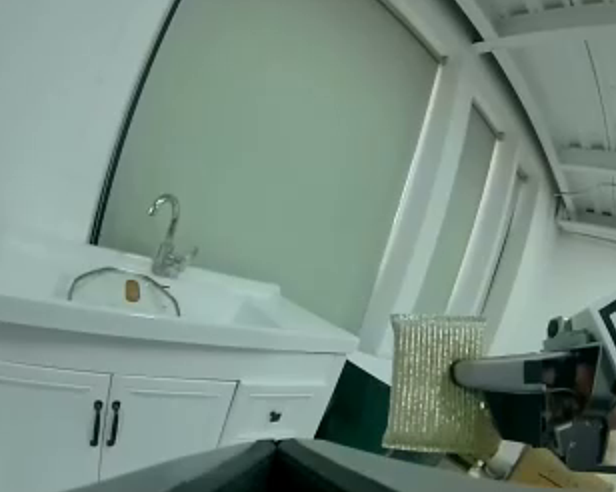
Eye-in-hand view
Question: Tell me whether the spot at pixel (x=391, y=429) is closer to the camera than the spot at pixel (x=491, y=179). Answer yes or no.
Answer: yes

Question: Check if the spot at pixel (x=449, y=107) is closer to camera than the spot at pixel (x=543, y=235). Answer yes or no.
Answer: yes

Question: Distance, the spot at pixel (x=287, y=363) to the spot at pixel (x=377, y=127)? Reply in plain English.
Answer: distance from the spot at pixel (x=287, y=363) to the spot at pixel (x=377, y=127) is roughly 4.8 ft

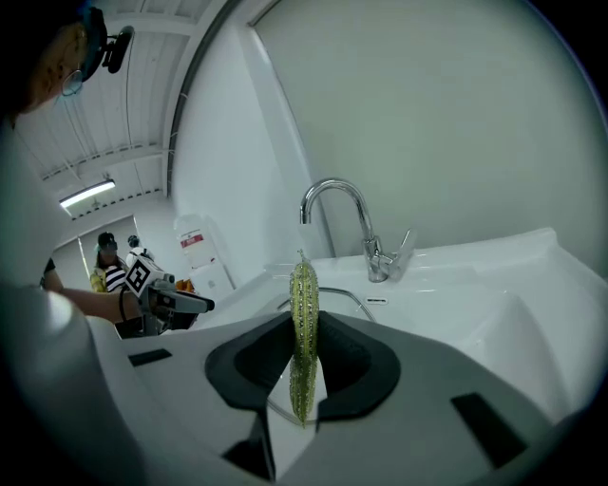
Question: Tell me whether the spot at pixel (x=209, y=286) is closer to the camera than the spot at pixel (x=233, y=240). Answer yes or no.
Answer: no

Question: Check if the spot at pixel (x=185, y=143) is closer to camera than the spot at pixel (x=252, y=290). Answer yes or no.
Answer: no

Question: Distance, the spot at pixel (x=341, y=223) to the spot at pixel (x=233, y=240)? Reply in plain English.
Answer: distance from the spot at pixel (x=341, y=223) to the spot at pixel (x=233, y=240) is roughly 2.3 ft

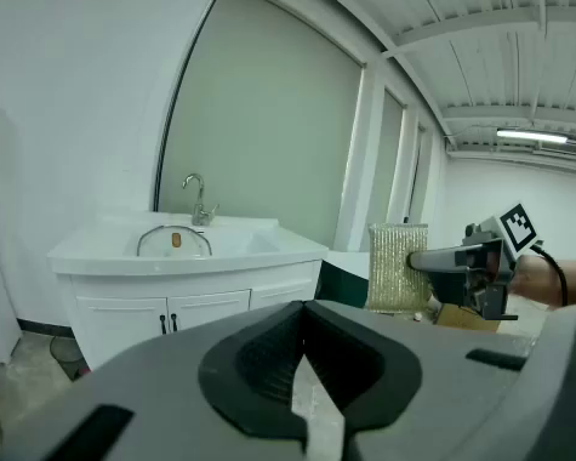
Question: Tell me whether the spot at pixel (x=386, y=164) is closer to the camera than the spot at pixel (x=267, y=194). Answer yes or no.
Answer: no

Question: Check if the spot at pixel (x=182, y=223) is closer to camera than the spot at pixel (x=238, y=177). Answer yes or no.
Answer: yes

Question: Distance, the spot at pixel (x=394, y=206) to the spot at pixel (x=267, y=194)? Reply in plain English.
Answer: distance from the spot at pixel (x=394, y=206) to the spot at pixel (x=267, y=194) is roughly 5.5 ft

